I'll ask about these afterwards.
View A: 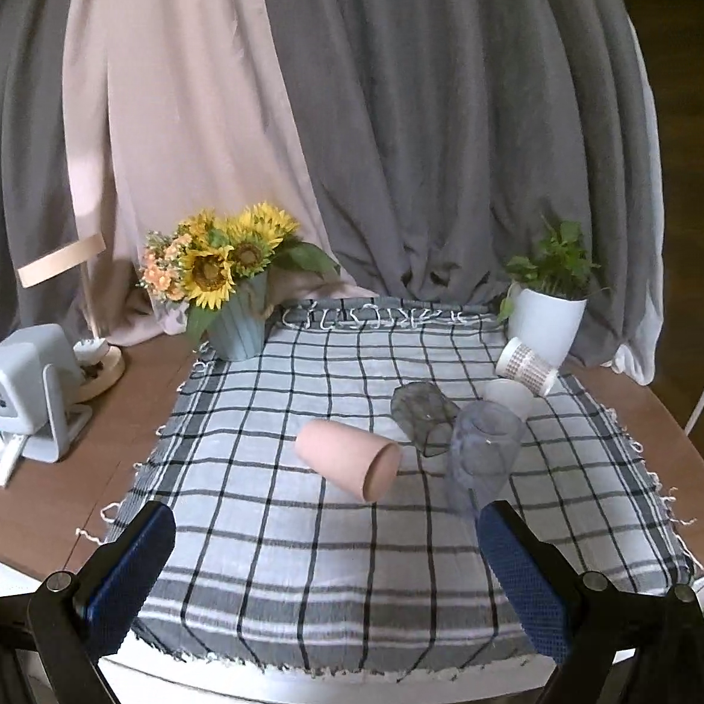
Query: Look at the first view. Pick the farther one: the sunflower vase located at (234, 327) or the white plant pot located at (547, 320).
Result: sunflower vase
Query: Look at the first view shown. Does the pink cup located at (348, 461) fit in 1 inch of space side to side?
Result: no
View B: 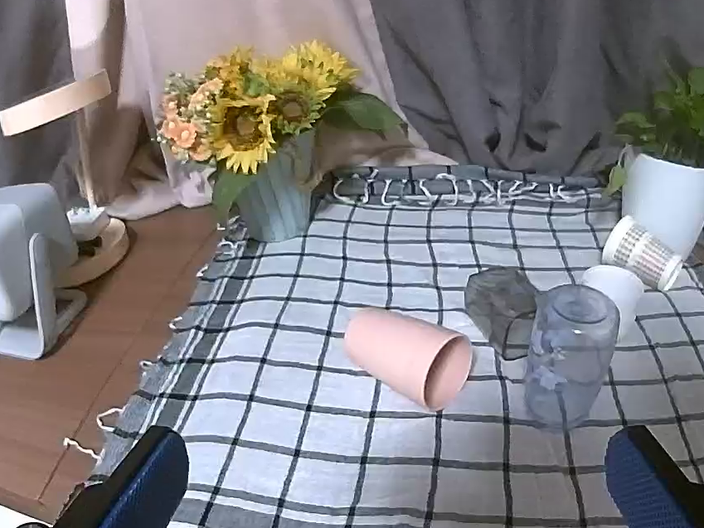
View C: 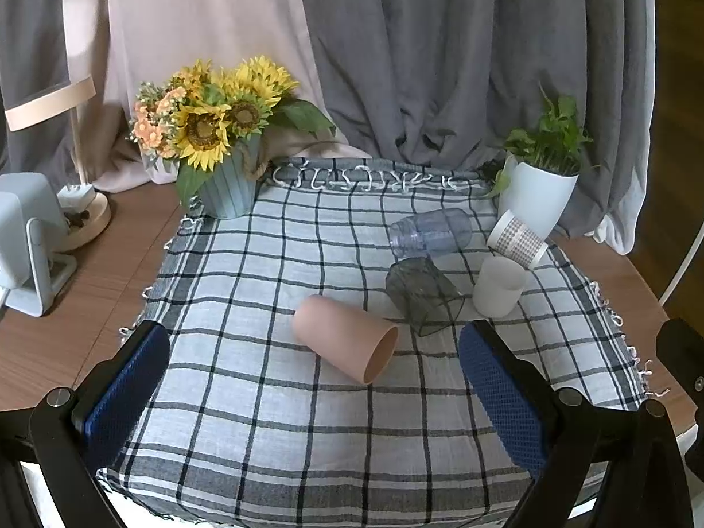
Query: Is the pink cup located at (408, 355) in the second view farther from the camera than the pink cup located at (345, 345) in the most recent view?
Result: yes
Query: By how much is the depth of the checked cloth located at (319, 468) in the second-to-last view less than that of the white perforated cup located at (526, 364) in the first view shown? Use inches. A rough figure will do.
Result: 5
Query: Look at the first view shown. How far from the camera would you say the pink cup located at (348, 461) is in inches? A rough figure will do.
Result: 15
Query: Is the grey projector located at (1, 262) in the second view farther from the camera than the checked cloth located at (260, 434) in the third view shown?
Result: yes
